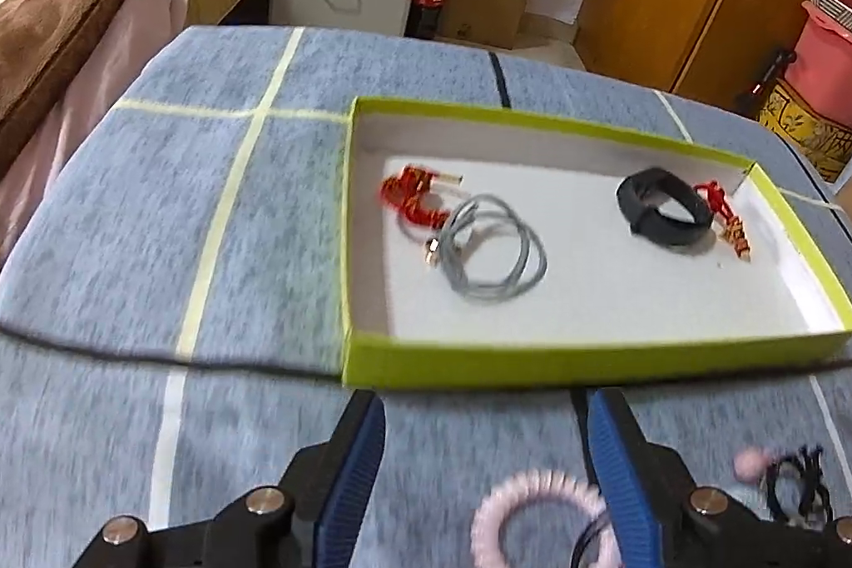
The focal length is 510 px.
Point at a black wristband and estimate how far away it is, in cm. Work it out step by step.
Position in the image: (669, 231)
Edges: (629, 176), (695, 242)
Span in the image = √((695 − 629)² + (242 − 176)²) = 93 px
Physical span ≈ 5.4 cm
Distance = focal length × physical span ÷ span in the image = 510 × 5.4 ÷ 93 = 29.6 cm
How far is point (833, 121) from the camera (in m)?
0.920
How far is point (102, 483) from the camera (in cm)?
12.4
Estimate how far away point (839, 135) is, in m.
0.939
